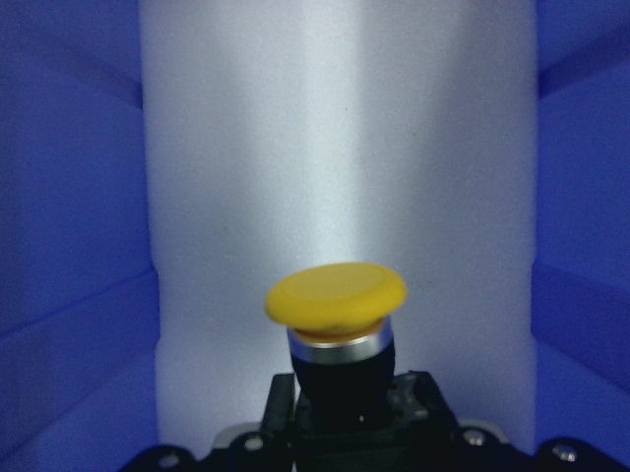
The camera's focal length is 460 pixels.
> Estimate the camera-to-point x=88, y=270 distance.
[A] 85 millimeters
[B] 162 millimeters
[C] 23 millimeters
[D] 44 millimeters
B
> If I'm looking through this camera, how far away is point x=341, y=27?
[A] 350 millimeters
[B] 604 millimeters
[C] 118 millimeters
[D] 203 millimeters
D
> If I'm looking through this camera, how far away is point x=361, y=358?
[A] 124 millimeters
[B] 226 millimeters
A
